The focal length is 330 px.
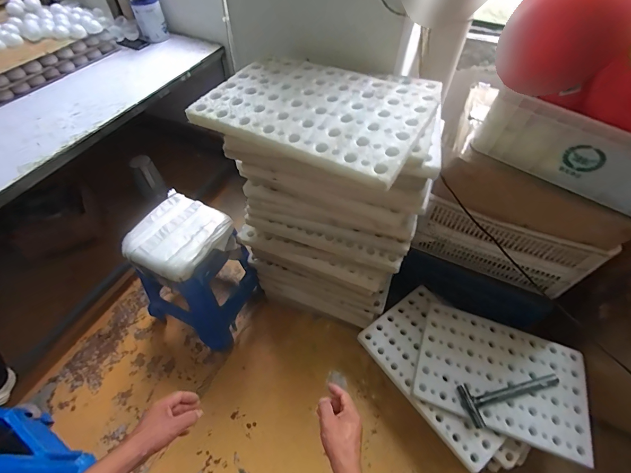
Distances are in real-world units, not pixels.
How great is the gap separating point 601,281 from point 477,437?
622 mm

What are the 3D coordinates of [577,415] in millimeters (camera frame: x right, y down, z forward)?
(835, 570, 1057)

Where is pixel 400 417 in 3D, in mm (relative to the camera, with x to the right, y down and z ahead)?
(323, 684, 1245)

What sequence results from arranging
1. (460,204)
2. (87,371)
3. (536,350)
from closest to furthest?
1. (460,204)
2. (536,350)
3. (87,371)

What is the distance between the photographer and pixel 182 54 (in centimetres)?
151.8

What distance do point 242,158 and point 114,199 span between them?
1177mm

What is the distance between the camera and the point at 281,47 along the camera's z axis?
1.185 m

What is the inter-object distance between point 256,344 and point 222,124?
3.222 ft

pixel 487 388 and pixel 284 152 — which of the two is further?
pixel 487 388

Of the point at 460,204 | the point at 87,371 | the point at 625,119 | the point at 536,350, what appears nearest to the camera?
the point at 625,119

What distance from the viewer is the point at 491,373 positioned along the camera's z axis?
1126 millimetres

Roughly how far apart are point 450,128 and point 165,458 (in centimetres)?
161.1

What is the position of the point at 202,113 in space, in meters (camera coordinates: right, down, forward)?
(-0.277, -0.304, 0.800)

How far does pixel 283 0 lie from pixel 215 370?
4.648ft

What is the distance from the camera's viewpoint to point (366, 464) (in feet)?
3.910

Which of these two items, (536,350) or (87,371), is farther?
(87,371)

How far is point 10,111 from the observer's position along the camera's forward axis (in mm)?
1258

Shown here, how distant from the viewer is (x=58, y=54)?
1353 mm

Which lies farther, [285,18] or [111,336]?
[111,336]

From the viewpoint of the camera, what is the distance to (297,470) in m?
1.152

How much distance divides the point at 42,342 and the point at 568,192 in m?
2.005

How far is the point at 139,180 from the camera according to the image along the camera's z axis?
180.2 cm

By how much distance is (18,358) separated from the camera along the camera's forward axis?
134.0 cm
